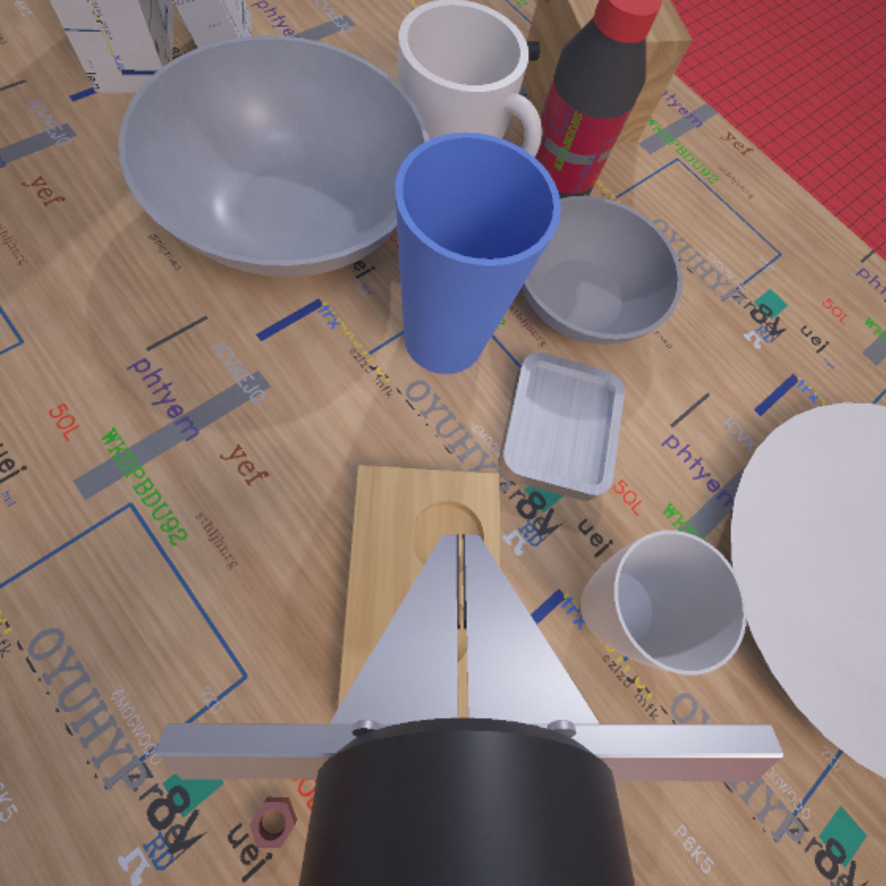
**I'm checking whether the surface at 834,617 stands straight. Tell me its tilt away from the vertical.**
90°

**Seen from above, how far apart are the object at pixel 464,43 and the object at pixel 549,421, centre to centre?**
21.9 cm

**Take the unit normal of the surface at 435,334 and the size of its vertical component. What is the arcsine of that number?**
5°

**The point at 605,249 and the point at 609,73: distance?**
9.5 cm

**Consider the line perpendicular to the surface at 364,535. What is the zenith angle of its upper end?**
0°

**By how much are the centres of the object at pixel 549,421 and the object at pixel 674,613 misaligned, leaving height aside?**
10.1 cm

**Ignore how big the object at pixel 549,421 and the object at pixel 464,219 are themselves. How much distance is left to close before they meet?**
2.3 cm

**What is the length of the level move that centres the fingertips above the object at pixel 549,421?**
11.8 cm

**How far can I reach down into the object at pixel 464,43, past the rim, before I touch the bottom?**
6.5 cm

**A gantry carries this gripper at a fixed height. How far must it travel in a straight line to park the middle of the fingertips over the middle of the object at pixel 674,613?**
10.2 cm

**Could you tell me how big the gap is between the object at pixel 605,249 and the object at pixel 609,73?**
2.0 cm

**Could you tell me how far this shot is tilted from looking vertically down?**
21°

